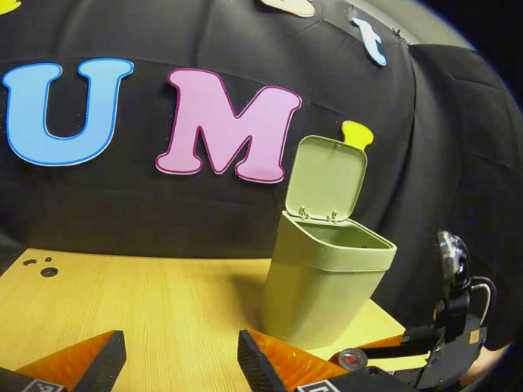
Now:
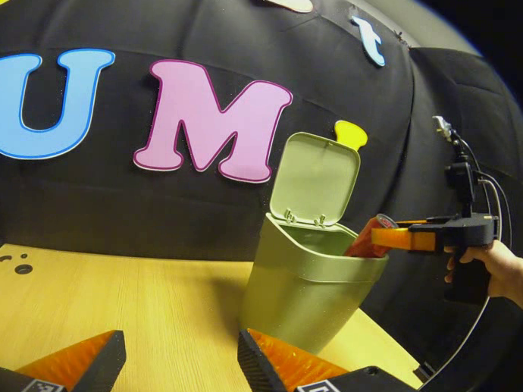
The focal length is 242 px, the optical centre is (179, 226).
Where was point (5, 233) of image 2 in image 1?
[29, 237]
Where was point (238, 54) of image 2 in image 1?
[248, 61]
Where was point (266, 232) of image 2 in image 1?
[282, 229]
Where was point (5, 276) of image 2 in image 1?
[31, 279]
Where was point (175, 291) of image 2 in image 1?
[197, 289]
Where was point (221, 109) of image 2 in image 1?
[236, 115]
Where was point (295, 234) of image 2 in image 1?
[310, 229]
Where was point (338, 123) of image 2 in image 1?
[345, 123]
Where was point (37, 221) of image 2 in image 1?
[61, 225]
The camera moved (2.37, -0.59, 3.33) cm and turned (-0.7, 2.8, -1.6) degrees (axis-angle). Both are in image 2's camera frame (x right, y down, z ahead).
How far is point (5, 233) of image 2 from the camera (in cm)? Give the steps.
Same point in image 1: (29, 237)
Lens distortion: too large to triangulate
Depth by eye: about 60.7 cm
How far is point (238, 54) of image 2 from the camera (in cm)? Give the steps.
Same point in image 1: (248, 61)
Lens distortion: too large to triangulate
Depth by eye: about 41.3 cm
